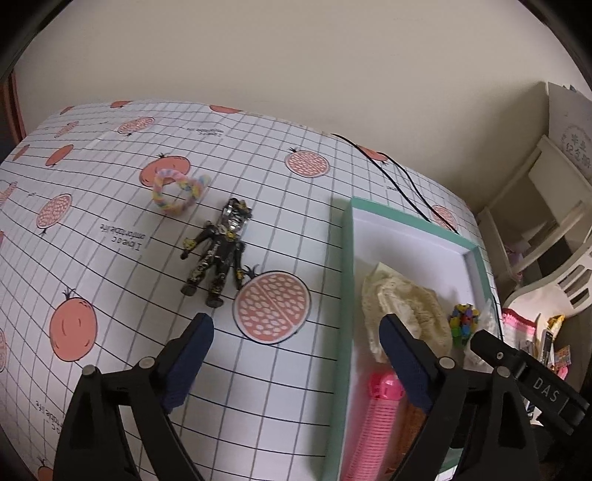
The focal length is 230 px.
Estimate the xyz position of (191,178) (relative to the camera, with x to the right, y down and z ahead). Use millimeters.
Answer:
(-117, -86, 227)

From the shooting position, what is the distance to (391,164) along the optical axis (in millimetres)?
377

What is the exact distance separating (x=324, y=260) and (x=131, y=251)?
194 millimetres

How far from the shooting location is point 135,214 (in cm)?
20.1

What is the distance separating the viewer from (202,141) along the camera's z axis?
0.943 feet

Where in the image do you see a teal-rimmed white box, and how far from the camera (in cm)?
[346,281], 20.2 cm

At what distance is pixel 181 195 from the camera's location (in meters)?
0.228

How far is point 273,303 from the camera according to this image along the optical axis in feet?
0.625

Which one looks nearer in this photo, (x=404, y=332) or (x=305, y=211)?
(x=404, y=332)

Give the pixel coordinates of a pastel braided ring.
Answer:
[177,190]

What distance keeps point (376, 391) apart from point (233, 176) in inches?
10.71

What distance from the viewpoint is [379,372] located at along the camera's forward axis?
172mm

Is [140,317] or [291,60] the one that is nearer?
[140,317]

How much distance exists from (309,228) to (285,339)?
0.397 feet

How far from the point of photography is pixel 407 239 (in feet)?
0.881

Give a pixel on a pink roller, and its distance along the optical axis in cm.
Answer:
(377, 414), 13.4 cm

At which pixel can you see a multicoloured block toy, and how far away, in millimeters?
(464, 322), 186 millimeters

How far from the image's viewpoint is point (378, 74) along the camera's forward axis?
0.939 feet

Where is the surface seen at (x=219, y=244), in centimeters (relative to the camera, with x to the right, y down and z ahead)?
(-6.0, -0.8, 17.5)

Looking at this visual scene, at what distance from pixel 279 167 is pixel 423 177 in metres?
0.298

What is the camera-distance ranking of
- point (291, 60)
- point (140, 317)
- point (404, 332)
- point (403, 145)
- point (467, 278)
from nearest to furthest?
point (404, 332) < point (140, 317) < point (467, 278) < point (291, 60) < point (403, 145)
